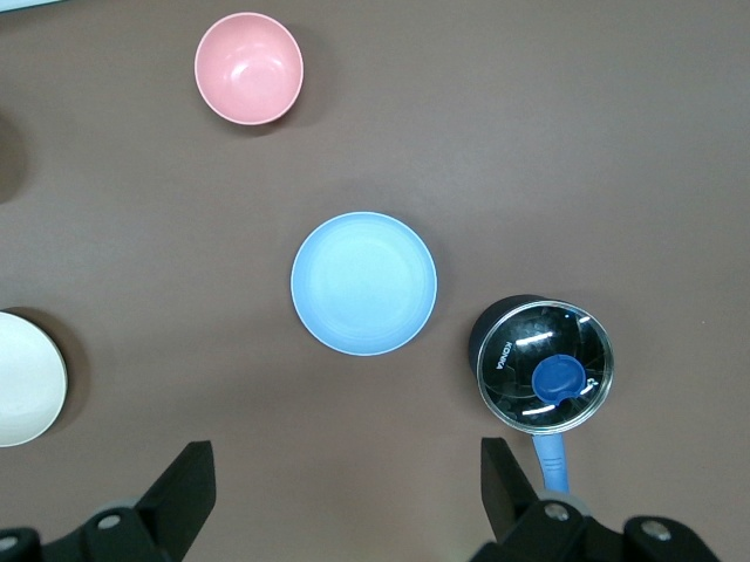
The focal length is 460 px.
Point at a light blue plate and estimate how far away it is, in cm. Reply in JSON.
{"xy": [362, 283], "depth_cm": 63.9}
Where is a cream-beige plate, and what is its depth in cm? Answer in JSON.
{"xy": [25, 376], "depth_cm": 64.8}
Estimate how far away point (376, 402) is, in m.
0.659
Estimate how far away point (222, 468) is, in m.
0.674
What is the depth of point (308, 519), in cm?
68.0
